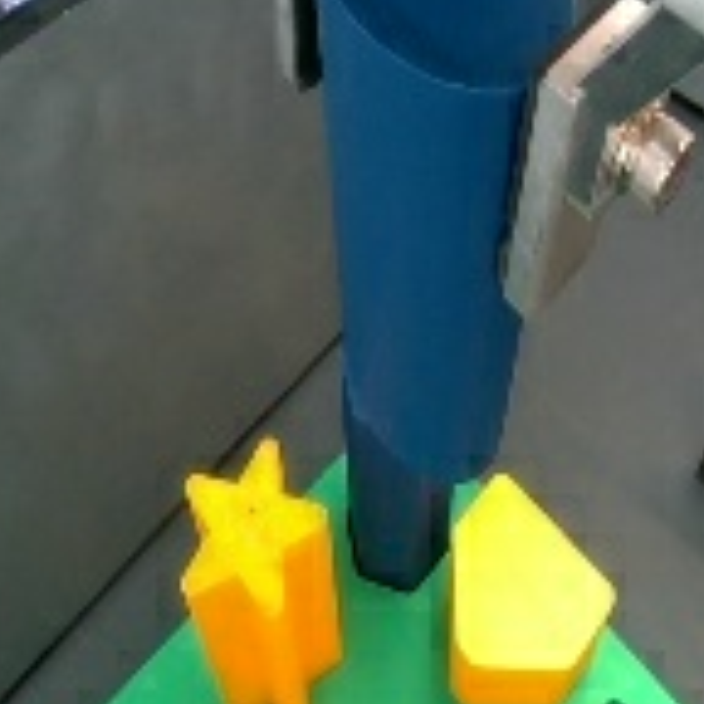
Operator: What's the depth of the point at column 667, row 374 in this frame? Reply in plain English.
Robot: The distance between the lens and the point at column 667, row 374 is 484 mm.
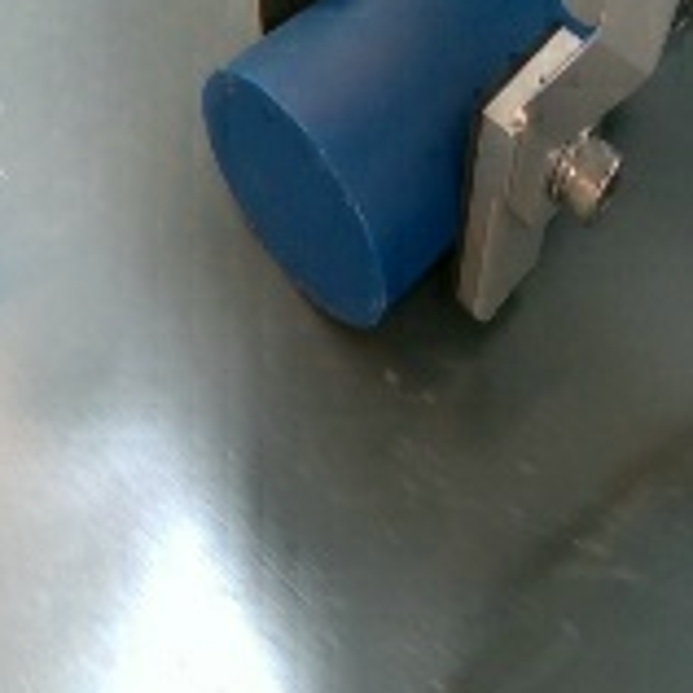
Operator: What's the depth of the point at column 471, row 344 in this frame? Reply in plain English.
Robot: The distance between the lens and the point at column 471, row 344 is 138 mm.
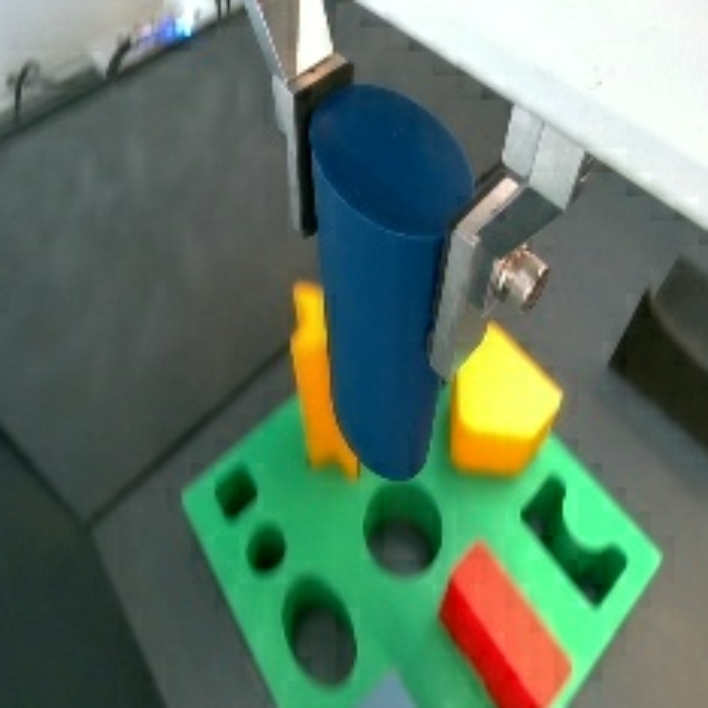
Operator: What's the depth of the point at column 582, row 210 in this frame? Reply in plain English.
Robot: The distance between the lens and the point at column 582, row 210 is 532 mm.
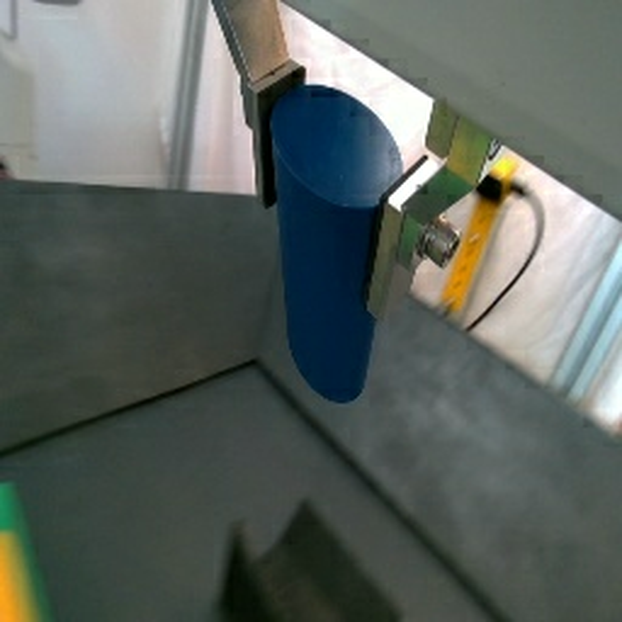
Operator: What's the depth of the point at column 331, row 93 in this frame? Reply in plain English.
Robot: The distance between the lens and the point at column 331, row 93 is 134 mm.
